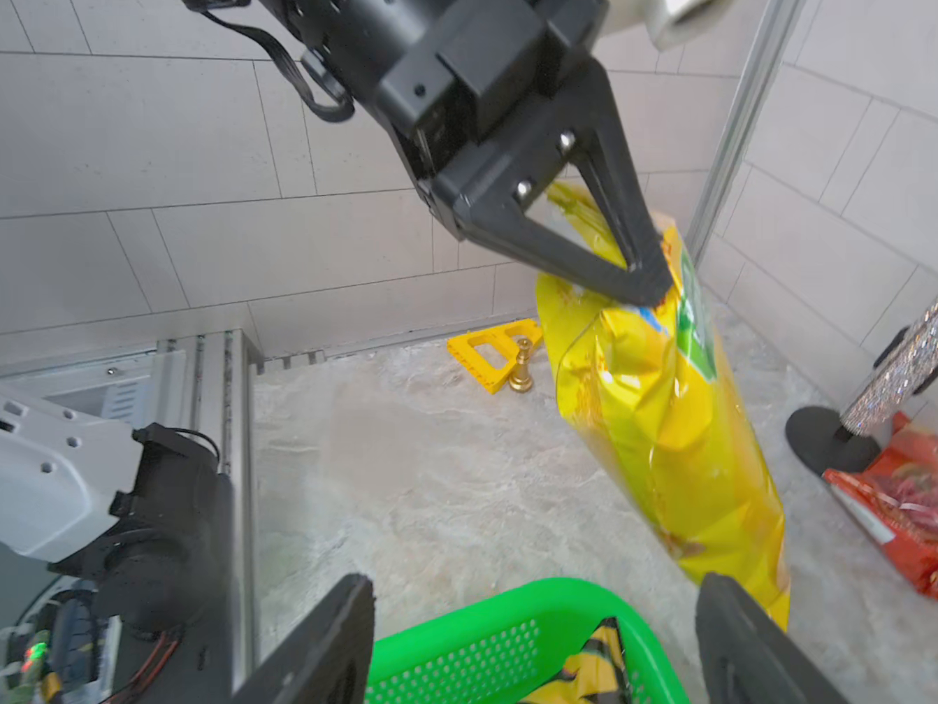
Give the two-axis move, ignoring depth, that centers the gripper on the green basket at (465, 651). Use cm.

left: 4.9, then down: 23.3

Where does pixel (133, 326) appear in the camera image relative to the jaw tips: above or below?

above

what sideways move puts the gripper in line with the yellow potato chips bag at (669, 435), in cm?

right: 5.0

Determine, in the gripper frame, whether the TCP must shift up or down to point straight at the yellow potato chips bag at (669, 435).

down

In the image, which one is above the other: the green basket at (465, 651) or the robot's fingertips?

the robot's fingertips

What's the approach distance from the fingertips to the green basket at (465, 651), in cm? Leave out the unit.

12.7

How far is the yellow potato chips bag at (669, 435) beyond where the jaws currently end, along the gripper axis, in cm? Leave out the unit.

8.1

